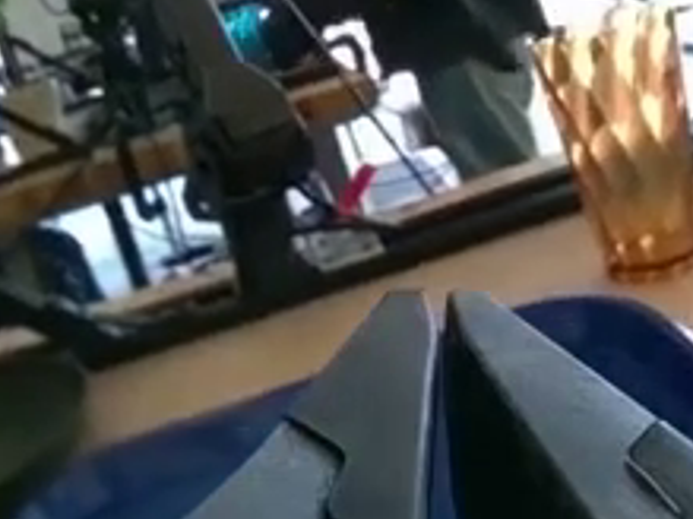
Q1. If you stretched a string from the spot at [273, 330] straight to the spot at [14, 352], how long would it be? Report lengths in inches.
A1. 8.1 inches

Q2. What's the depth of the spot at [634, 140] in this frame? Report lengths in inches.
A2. 24.5 inches

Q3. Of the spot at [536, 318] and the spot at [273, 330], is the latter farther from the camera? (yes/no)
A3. yes

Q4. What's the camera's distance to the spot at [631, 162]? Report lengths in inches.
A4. 24.7 inches

